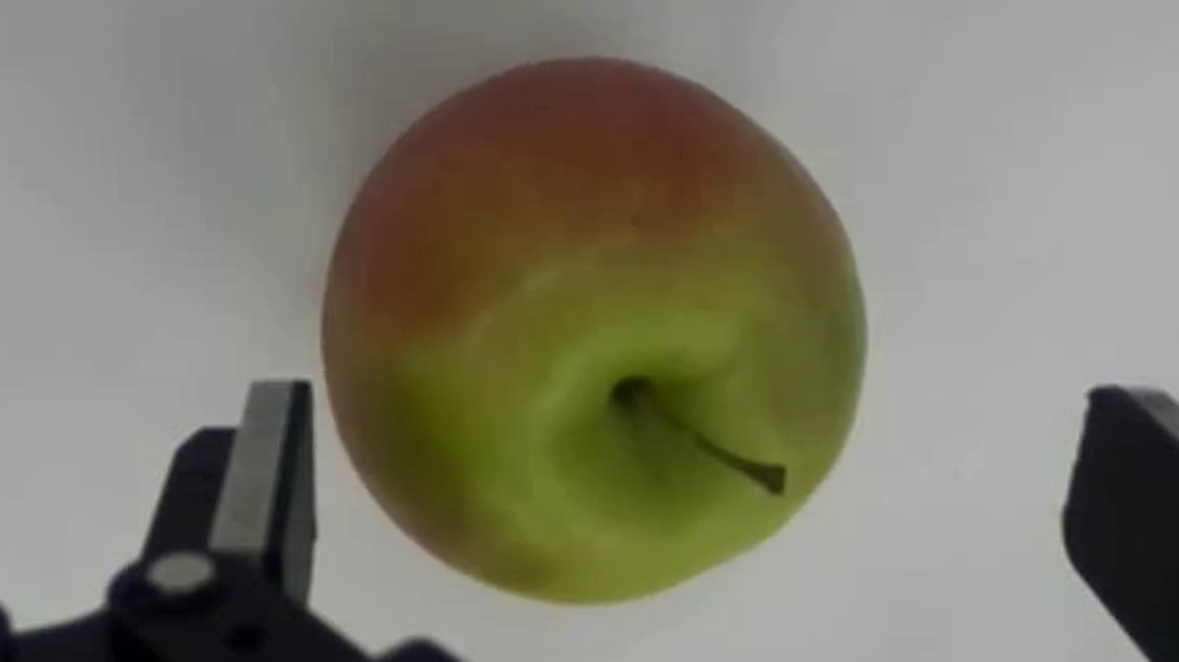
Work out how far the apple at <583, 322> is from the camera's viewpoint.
The apple at <583, 322> sits about 0.147 m away.
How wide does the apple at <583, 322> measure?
Somewhere near 0.063 m.
